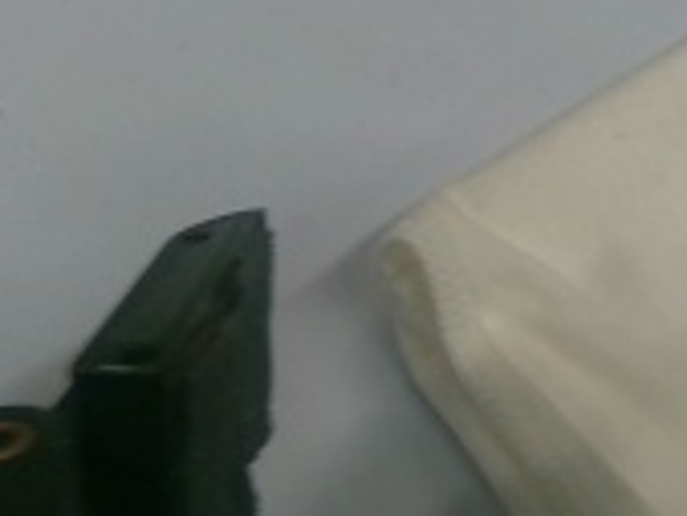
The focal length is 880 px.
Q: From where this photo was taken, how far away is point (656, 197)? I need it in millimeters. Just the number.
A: 151
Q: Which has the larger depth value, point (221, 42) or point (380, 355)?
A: point (221, 42)
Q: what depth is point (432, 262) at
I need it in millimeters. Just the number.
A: 136
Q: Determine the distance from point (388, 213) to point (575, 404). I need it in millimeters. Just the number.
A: 43
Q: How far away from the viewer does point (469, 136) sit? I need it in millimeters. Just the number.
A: 155
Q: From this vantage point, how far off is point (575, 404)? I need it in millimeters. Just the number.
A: 130
